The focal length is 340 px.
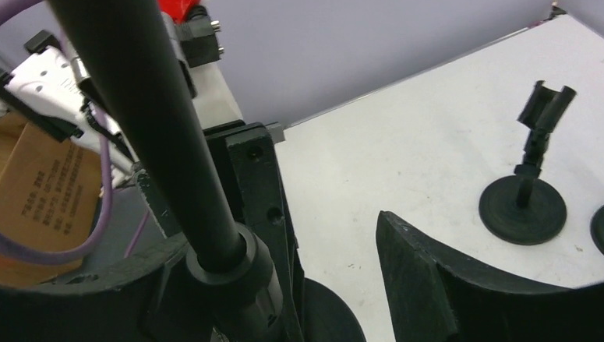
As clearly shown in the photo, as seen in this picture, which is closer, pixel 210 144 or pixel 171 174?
pixel 171 174

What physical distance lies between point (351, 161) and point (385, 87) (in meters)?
0.21

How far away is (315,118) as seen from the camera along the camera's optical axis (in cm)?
78.6

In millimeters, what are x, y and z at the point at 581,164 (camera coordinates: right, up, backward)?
(438, 10, -514)

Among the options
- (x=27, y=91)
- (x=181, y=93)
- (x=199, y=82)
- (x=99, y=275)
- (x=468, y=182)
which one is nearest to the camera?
(x=181, y=93)

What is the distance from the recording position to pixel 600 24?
2.091 ft

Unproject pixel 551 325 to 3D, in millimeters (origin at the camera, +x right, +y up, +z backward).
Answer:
(35, -22, -46)

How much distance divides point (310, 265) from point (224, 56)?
1.439 ft

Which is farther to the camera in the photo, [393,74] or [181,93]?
[393,74]

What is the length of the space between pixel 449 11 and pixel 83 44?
31.64 inches

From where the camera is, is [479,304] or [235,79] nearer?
[479,304]

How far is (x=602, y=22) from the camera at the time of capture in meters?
0.63

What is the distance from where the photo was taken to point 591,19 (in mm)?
652

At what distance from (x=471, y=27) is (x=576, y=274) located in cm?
55.0

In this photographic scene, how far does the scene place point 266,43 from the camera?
0.68m

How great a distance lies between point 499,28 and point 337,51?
379mm

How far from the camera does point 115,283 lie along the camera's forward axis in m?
0.07

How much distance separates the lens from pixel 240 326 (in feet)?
0.32

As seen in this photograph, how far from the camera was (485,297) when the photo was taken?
58 millimetres

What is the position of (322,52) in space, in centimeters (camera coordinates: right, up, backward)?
(4.3, 25.1, -71.9)

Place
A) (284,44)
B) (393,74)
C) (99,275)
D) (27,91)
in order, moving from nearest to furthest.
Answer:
(99,275), (27,91), (284,44), (393,74)

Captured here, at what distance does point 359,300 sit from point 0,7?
0.54 meters

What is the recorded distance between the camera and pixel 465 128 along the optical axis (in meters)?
0.63
